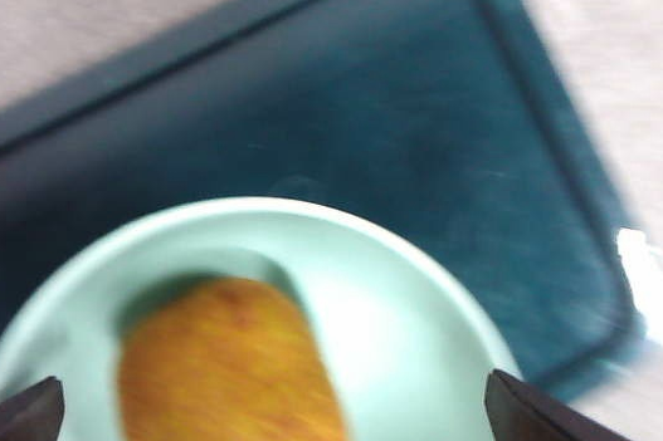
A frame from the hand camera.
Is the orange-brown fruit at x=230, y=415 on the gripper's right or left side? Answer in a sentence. Relative to the gripper, the orange-brown fruit at x=230, y=415 is on the left.
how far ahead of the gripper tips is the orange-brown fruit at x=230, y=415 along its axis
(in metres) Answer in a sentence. The fingertips would draw even with the orange-brown fruit at x=230, y=415 after a forward move of 0.006 m.
